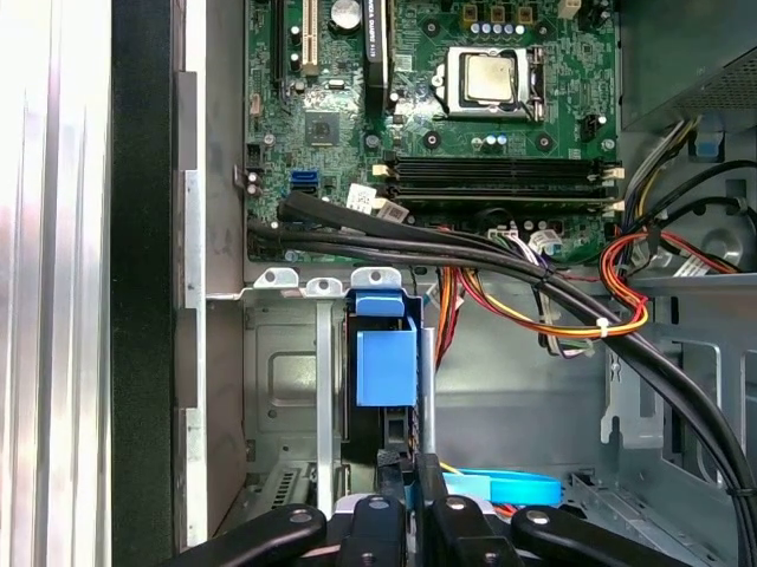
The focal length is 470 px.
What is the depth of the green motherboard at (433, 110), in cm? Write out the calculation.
True span: about 24.6 cm
Endpoints: (247, 110), (615, 110)
Span in pixels = 615 - 247 = 368 px
Depth = focal length * true span / span in pixels = 470 * 24.6 / 368 = 31.4 cm
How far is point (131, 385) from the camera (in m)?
0.142
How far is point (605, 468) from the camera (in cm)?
32.4
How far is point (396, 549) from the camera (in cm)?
9.0
